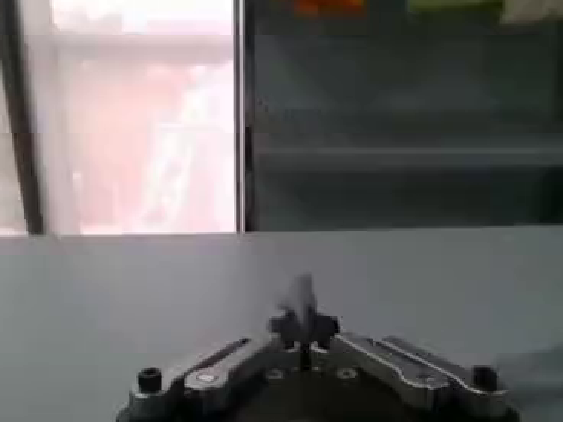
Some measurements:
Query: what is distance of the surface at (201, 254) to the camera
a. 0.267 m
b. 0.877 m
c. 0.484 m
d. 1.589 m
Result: c
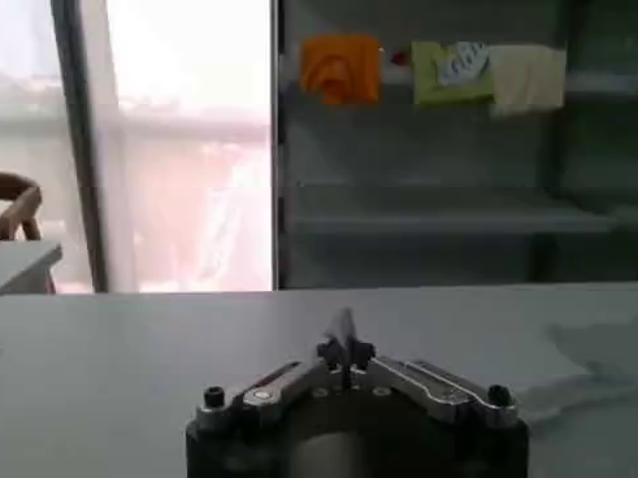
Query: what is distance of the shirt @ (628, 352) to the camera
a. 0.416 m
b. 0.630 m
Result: a
